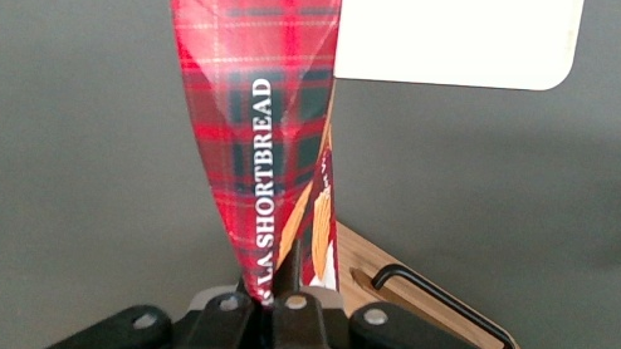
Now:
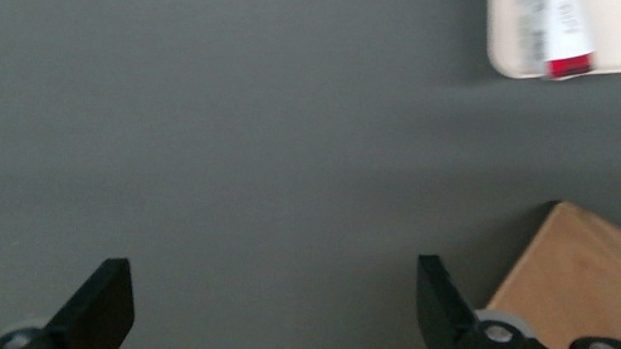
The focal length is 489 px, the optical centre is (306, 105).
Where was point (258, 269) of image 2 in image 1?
out of view
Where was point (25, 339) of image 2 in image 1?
on the gripper
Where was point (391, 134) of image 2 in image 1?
[137, 117]
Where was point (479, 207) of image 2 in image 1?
hidden
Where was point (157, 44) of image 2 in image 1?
out of view
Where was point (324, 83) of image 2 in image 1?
[69, 55]
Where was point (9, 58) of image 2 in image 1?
out of view
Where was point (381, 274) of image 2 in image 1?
[121, 262]
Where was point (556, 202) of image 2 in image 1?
hidden
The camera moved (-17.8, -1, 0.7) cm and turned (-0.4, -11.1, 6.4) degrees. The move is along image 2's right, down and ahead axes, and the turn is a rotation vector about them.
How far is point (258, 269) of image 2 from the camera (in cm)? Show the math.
Same point in image 1: out of view, so can't triangulate
Depth ≈ 63.1 cm
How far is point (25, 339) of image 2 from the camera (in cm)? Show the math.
Same point in image 1: it moves with the camera, so can't triangulate
Depth ≈ 10.3 cm
